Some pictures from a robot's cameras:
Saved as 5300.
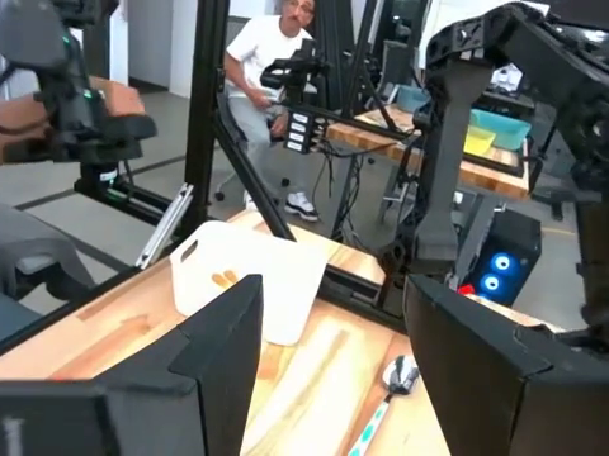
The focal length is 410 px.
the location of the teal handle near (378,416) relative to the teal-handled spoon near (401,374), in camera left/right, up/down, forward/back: 4 centimetres to the left, 3 centimetres down and 5 centimetres back
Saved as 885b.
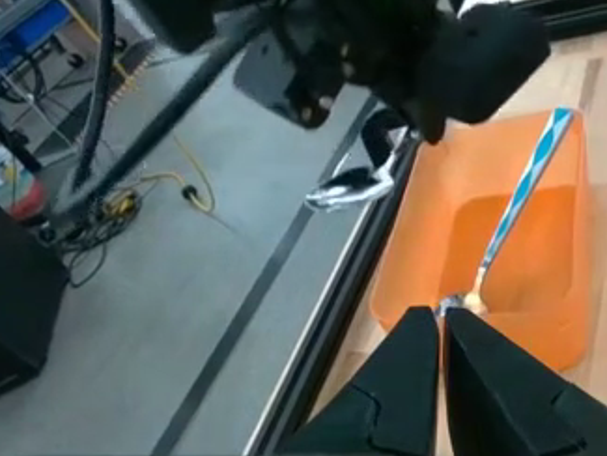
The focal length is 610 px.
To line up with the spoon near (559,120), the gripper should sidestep right.
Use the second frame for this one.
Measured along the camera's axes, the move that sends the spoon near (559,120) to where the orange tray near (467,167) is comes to 6 centimetres to the left, 3 centimetres down and 6 centimetres forward.
